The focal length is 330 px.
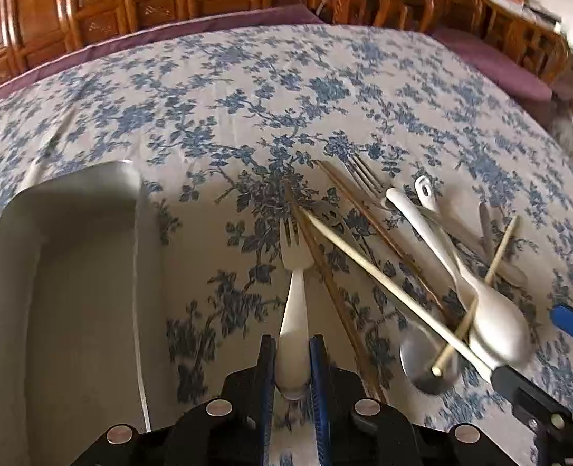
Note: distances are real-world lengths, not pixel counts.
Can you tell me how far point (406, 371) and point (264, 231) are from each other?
134 mm

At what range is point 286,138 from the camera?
0.984ft

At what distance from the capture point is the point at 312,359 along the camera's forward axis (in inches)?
4.06

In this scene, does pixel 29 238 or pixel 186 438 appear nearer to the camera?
pixel 186 438

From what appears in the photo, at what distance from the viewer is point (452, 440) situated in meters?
0.059

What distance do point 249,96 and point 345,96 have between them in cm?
11.1

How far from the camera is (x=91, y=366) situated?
0.163 m

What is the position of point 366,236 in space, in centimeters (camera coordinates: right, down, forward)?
(5.9, 0.2, 23.3)

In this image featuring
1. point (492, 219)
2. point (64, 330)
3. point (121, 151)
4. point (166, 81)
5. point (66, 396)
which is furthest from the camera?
point (166, 81)

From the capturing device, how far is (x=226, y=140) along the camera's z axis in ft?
0.976

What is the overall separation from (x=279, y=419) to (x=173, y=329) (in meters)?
0.084

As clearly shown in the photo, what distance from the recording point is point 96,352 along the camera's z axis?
16.9 centimetres

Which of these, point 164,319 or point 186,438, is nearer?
point 186,438

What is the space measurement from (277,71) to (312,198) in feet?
0.790

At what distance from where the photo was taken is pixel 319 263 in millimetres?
217

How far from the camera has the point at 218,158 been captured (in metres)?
0.280

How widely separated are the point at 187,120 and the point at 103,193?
0.143 m

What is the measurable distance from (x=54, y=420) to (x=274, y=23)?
3.503 feet

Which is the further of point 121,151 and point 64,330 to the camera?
point 121,151

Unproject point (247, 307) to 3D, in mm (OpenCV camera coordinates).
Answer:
(-24, 46, 196)

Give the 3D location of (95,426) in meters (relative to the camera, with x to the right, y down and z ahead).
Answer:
(-0.114, 0.109, 0.141)

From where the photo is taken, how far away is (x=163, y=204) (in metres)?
0.246

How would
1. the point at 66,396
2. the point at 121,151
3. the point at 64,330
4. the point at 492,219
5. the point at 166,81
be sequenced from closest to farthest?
the point at 66,396 < the point at 64,330 < the point at 492,219 < the point at 121,151 < the point at 166,81
